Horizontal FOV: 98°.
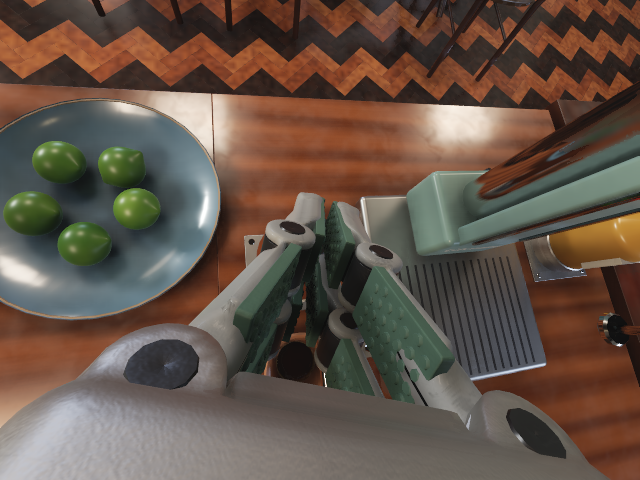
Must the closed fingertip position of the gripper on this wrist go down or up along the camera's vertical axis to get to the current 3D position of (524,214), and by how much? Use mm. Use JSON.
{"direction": "up", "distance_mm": 30}

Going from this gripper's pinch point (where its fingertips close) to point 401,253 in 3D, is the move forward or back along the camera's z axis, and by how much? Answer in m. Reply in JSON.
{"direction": "forward", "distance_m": 0.229}

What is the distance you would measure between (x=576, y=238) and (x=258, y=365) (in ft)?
1.554

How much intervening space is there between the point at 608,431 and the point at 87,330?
2.256ft

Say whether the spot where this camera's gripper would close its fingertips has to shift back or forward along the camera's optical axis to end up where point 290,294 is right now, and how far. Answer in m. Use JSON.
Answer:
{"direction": "back", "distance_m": 0.039}

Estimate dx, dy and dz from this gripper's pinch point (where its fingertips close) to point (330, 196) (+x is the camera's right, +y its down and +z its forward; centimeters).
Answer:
(1.7, -7.0, 26.0)

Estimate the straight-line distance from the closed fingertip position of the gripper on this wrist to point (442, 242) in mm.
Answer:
224

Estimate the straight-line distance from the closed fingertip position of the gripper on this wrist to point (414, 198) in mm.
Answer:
263

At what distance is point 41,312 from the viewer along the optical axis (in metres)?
0.273

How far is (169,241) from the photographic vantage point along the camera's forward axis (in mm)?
323

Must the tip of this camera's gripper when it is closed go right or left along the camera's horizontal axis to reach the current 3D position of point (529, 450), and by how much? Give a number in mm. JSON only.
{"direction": "right", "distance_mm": 33}

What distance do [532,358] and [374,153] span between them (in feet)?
1.152

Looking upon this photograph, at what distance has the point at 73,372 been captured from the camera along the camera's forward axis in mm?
285

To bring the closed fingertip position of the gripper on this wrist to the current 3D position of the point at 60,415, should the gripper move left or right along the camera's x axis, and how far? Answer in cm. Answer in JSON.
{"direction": "left", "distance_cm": 2.2}

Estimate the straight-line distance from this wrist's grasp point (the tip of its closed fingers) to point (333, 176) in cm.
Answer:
28.7

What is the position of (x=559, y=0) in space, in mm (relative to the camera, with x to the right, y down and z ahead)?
(1875, -1875, 2161)

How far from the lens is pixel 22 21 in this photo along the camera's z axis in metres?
1.271

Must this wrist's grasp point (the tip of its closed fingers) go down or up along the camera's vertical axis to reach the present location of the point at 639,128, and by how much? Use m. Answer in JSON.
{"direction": "up", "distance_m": 0.076}

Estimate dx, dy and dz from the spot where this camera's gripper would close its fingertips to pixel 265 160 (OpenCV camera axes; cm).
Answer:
(-7.3, -11.9, 25.3)

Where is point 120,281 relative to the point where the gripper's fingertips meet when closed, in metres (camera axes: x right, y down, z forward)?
(-0.215, 0.036, 0.172)
